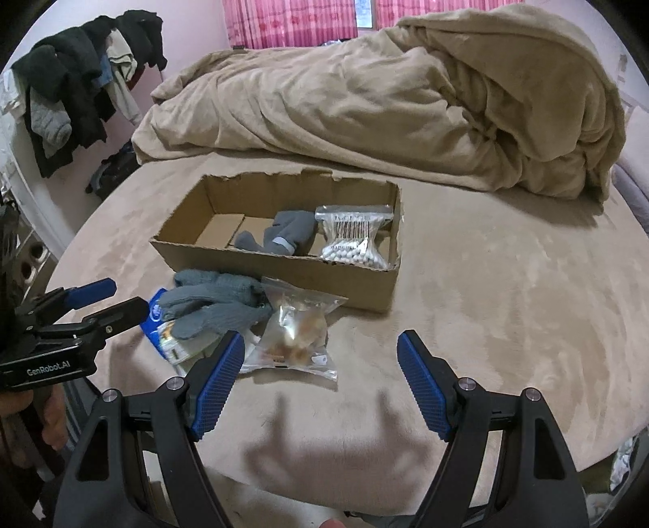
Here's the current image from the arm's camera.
**camera to pixel (x=287, y=257) distance pls
A: 11.4cm
B: 31.4cm
C: 18.9cm
D: 52.0cm**
C

**Going by depth from the camera, is pixel (x=286, y=273) the nearer one relative to pixel (x=282, y=155)?
A: No
B: Yes**
B

**distance pixel (x=282, y=155) and pixel (x=287, y=257)
A: 33.7cm
B: 13.3cm
C: 8.3cm
D: 21.1cm**
A

